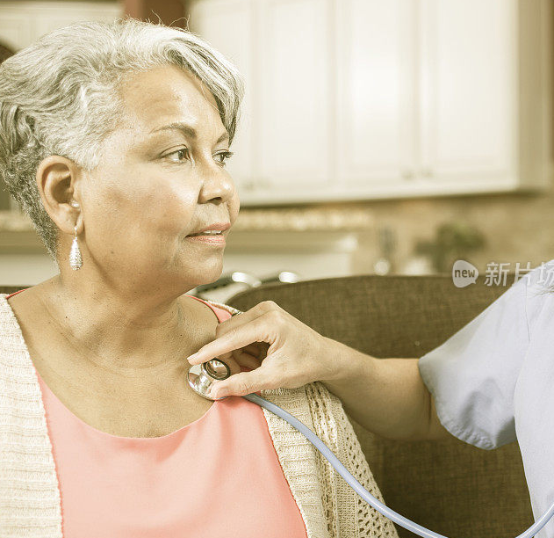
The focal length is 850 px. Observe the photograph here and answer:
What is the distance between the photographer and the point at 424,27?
4.79 m

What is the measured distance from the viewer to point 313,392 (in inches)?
46.2

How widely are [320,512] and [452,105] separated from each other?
397 centimetres

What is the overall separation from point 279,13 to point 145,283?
447cm

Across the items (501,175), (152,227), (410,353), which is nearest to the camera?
(152,227)

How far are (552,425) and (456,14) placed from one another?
4052mm

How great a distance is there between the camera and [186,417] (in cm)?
107

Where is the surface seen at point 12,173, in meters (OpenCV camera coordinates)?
(-0.34, -0.12, 1.09)

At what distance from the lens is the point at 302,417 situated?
3.73ft

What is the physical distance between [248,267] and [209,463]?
6.11 feet

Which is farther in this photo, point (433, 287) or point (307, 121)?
point (307, 121)

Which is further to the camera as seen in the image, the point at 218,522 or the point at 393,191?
the point at 393,191

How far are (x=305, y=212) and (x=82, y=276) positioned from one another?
448 cm

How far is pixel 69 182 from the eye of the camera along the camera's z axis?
103 cm

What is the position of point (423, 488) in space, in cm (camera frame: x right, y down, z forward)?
(24, 36, 137)

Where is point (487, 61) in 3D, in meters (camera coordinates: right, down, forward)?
(1.16, -1.14, 4.65)

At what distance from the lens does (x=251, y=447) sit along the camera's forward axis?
108cm

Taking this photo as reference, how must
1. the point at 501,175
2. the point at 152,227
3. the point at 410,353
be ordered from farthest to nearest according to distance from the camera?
the point at 501,175 > the point at 410,353 > the point at 152,227

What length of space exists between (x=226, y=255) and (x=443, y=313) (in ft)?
4.93

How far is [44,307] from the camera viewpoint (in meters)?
1.09

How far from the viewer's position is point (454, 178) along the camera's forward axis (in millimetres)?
4771

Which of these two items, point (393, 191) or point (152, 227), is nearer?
point (152, 227)

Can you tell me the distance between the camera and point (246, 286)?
5.59ft
